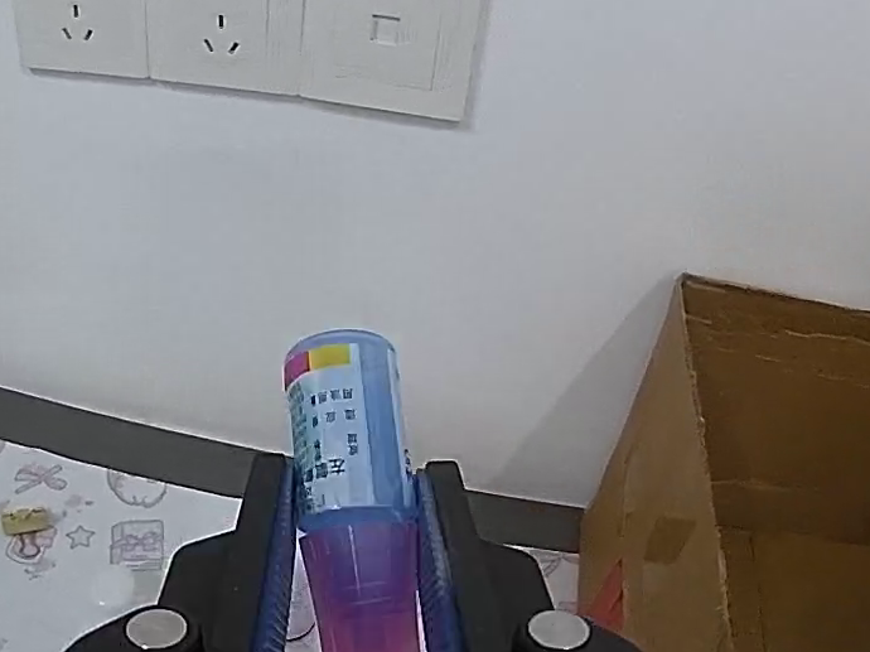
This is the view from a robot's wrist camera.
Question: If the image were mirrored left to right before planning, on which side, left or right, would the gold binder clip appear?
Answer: Right.

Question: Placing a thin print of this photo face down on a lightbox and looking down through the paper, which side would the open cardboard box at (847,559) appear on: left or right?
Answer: Left.

